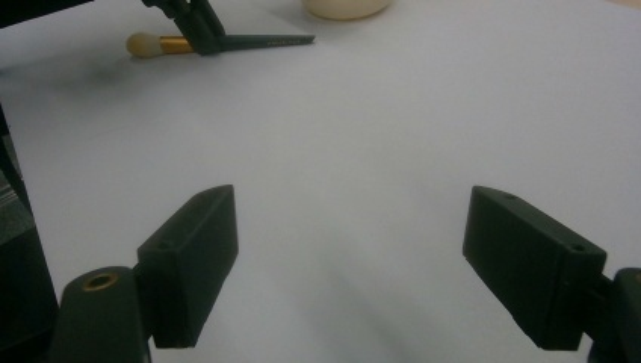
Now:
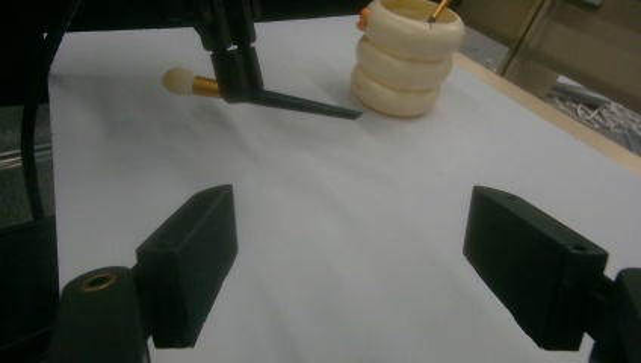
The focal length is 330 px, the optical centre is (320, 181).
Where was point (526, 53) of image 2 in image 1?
out of view
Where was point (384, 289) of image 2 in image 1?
[362, 183]
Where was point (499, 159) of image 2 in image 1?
[472, 33]
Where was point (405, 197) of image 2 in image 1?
[374, 94]
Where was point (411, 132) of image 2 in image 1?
[374, 31]
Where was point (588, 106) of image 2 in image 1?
out of view
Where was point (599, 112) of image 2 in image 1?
out of view
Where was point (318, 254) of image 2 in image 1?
[291, 168]
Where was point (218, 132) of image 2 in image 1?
[174, 82]
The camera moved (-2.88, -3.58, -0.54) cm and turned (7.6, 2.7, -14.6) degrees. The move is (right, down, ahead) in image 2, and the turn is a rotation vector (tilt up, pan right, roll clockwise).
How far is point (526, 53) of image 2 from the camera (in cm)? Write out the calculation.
In image 1: out of view, so can't triangulate
Depth ≈ 145.6 cm
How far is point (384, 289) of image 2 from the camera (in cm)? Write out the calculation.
In image 1: (362, 183)
Lens distortion: small
Corrected for the turn = (362, 183) rotated by (-7.6, -2.7, 14.6) degrees = (339, 235)
Shift in y = 235 - 289 = -54 px
Pixels from centre = 235 - 181 = 54 px
Depth = (focal length × move down - pixels from centre × move ahead) / shift = (330 × (-3.58) - 54 × (-0.54)) / (-54) = (-1181.4 - (-29.16)) / (-54) = -1152.24 / (-54) = 21.3 cm
